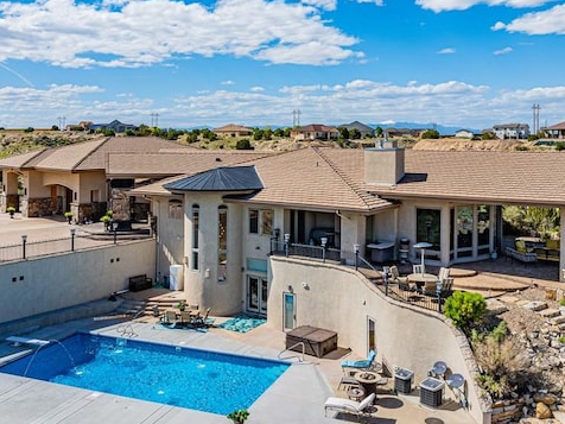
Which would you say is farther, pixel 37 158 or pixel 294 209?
pixel 37 158

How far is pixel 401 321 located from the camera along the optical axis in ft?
58.1

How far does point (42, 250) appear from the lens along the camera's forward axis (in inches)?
954

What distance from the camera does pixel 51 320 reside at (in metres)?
23.1

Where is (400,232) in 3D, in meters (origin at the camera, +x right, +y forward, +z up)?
(5.37, 23.52, -0.92)

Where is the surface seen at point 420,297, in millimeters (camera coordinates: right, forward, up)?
(4875, 18265, -3010)

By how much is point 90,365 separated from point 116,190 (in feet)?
45.0

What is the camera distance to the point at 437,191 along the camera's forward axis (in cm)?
2200

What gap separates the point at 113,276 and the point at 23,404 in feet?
35.0

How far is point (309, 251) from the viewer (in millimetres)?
22762

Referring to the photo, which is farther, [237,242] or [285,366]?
[237,242]

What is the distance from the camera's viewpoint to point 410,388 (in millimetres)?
16724

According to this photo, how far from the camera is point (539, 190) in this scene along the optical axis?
67.0 feet

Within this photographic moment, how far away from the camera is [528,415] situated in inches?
566

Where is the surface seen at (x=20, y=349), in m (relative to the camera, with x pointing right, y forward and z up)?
(-9.95, 20.37, -5.24)

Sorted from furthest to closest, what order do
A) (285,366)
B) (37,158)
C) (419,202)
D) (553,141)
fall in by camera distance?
(553,141), (37,158), (419,202), (285,366)

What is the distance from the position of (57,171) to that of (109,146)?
4193 mm

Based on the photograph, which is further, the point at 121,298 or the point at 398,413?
the point at 121,298

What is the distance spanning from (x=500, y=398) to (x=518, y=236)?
15986 mm

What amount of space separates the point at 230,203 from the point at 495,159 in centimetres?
1261

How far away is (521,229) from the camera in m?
28.9

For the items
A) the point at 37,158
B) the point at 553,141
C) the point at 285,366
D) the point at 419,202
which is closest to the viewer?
the point at 285,366

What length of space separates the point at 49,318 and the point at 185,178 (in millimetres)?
8692
